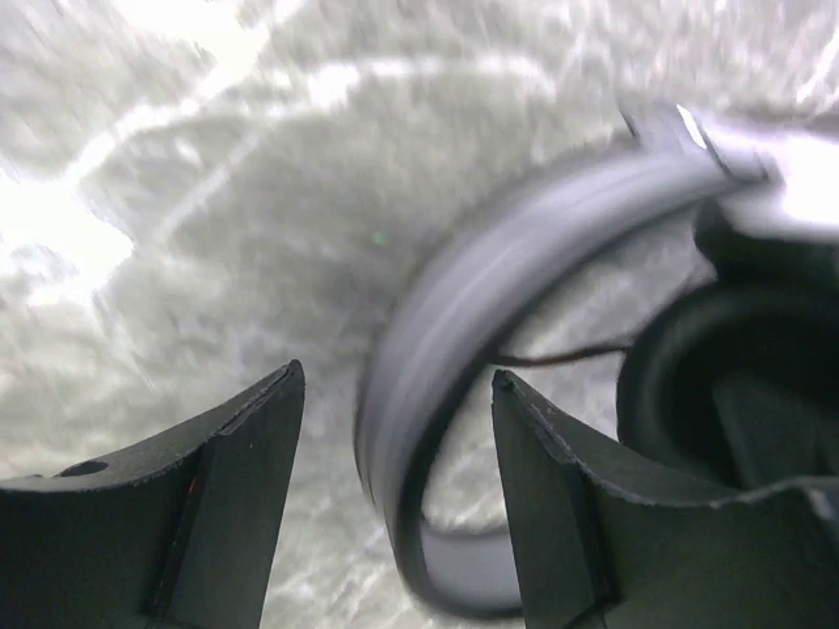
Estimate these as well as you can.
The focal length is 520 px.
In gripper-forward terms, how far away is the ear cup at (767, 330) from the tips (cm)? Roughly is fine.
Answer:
3 centimeters.
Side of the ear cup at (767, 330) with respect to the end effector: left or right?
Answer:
Right.
